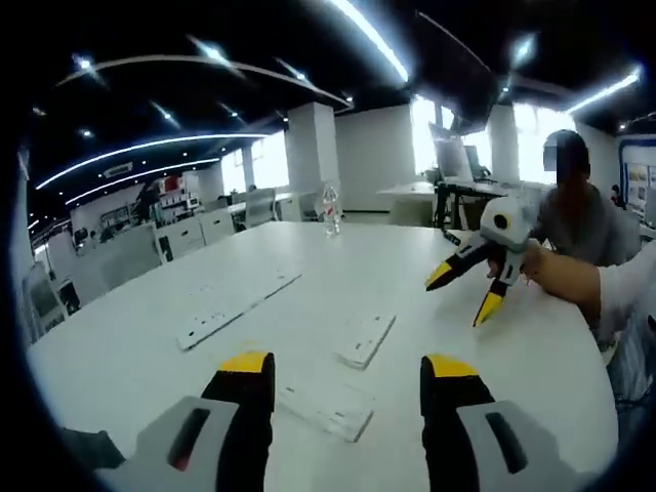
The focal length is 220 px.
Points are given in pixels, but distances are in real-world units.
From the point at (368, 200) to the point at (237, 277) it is 172.3 inches.
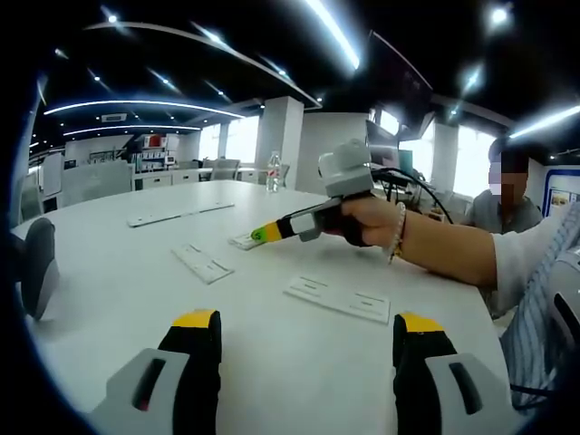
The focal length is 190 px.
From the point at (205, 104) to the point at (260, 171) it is 119.6 inches.
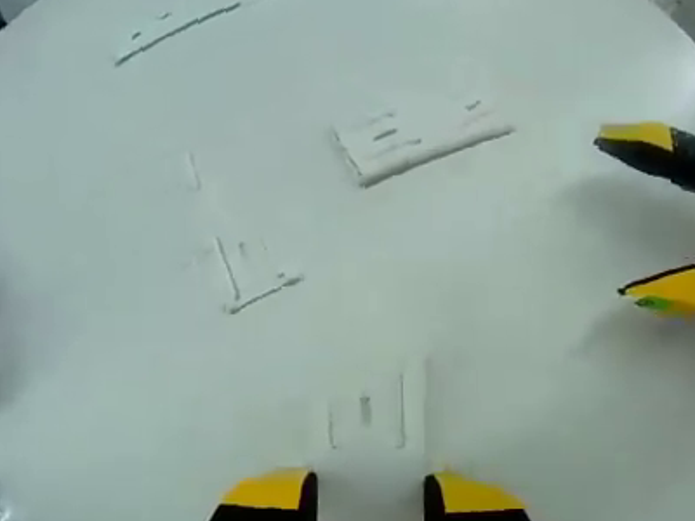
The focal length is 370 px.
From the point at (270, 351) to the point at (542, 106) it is 7.5 inches.
